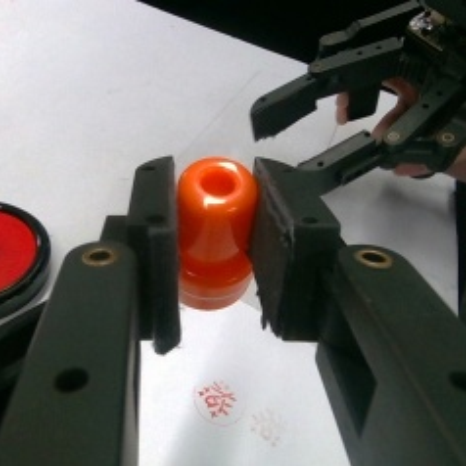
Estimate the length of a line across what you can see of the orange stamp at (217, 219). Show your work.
Physical size: about 4.1 cm
Edges: (217, 157), (217, 308)
Size in pixels = 308 - 157 = 151 px
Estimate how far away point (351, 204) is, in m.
0.302
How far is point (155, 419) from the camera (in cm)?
17.6
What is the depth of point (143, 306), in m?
0.086
